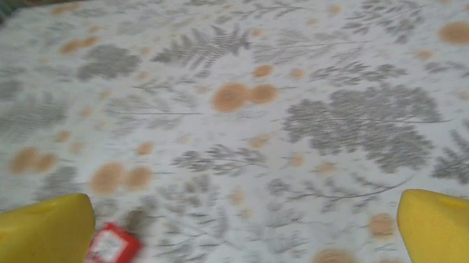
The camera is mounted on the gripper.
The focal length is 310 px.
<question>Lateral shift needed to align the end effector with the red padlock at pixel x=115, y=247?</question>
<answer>That's 11.5 centimeters left.</answer>
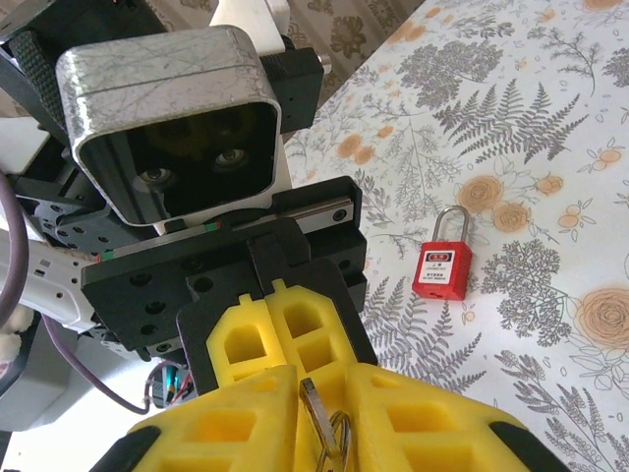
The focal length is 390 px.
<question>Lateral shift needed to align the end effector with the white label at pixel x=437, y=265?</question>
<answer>That's 10.0 centimeters right.</answer>
